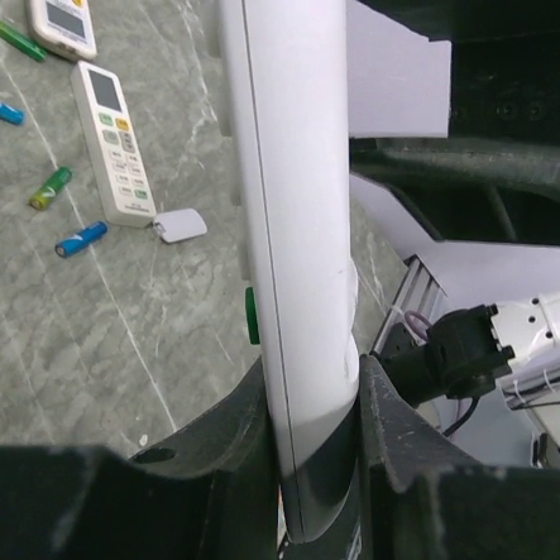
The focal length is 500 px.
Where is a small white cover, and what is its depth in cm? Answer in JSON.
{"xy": [180, 225], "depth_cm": 43.7}
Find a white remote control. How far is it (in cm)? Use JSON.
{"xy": [292, 228], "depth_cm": 7.7}
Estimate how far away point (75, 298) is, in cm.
34.0
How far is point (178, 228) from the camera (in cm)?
43.4
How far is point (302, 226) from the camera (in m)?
0.077
